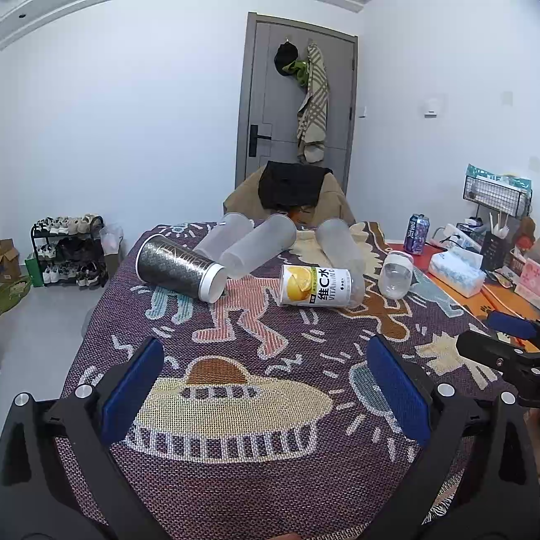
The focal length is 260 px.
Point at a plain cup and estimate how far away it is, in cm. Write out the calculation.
Pixel: (269, 239)
Edges: (249, 233), (269, 259)
Span in the image = √((269 − 249)² + (259 − 233)²) = 33 px
True span ≈ 6.7 cm
Distance from the camera = focal length × true span / span in the image = 260 × 6.7 / 33 = 52.8 cm
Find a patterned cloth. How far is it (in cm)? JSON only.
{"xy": [265, 430], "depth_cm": 20.7}
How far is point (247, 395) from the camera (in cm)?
24.2
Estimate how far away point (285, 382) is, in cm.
26.2
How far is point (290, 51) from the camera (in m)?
1.328
